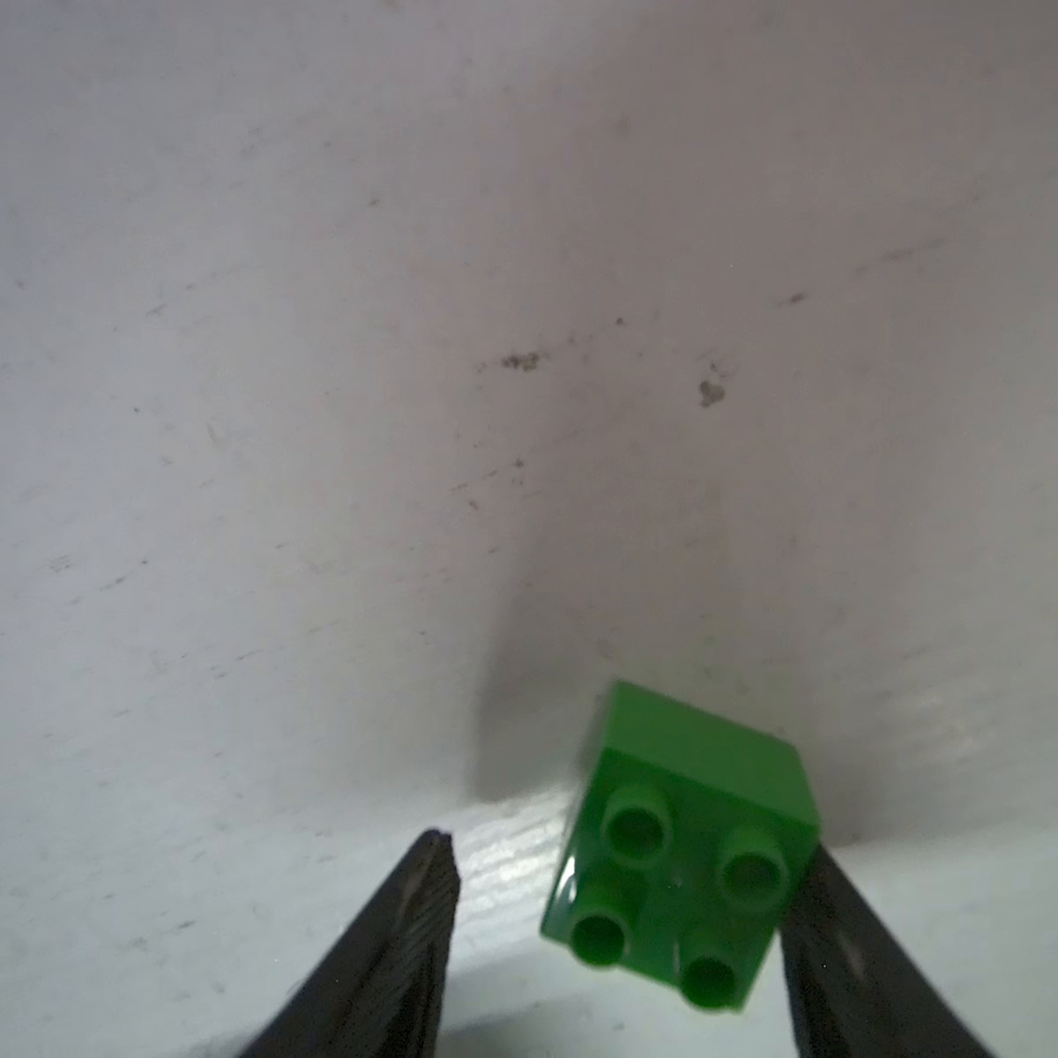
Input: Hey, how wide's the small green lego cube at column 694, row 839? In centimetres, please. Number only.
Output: 3.0
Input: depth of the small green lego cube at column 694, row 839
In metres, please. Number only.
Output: 0.082
